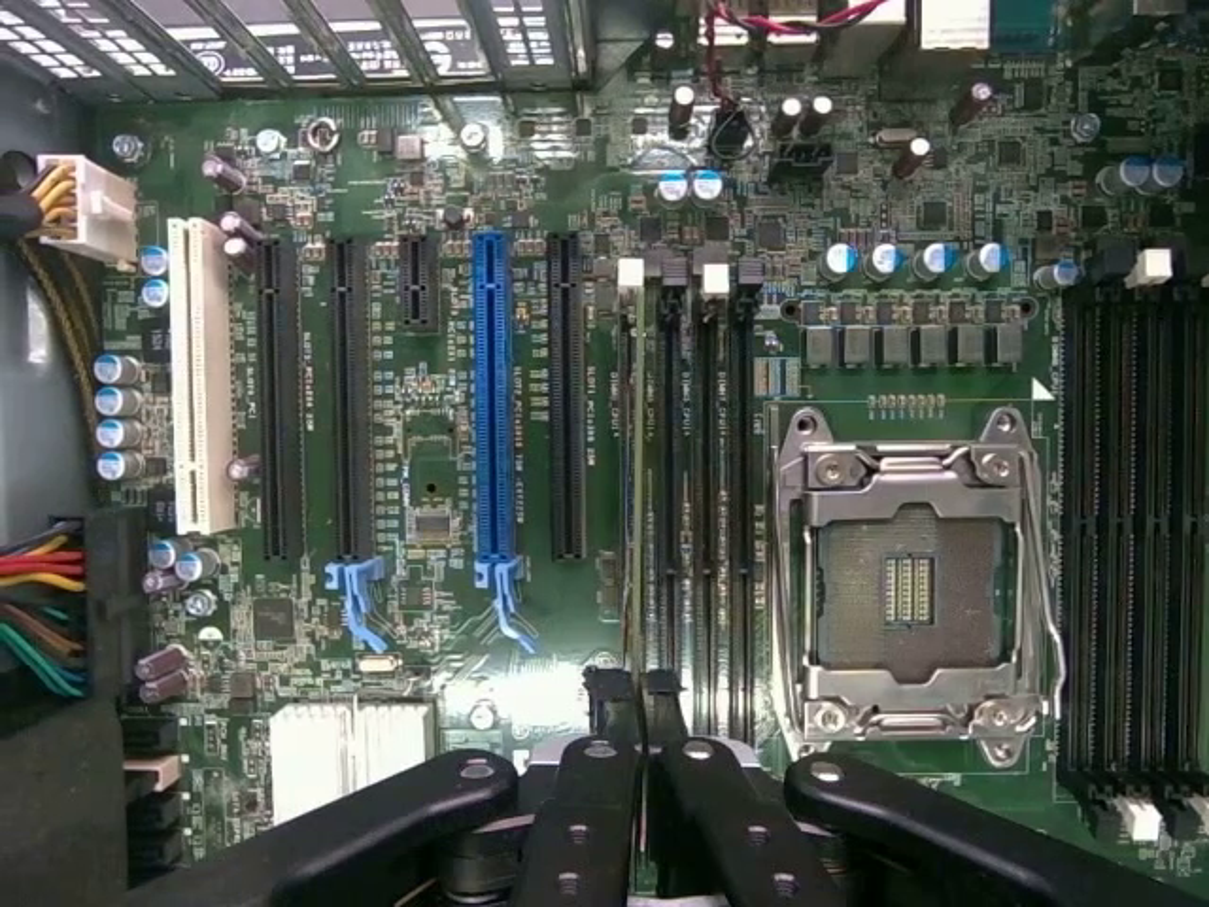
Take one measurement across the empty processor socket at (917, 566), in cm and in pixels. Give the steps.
Physical span: about 8.3 cm
Endpoints: (916, 737), (918, 442)
Apparent span = sqrt((918 - 916)^2 + (737 - 442)^2) = 295 px
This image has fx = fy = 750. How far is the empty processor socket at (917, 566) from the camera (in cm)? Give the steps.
Depth = focal length * physical span / apparent span = 750 * 8.3 / 295 = 21.1 cm
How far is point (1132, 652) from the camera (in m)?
0.210
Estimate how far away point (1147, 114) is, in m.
0.206
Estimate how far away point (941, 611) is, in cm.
20.9
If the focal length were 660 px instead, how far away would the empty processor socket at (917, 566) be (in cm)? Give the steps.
Depth = focal length * physical span / apparent span = 660 * 8.3 / 295 = 18.6 cm
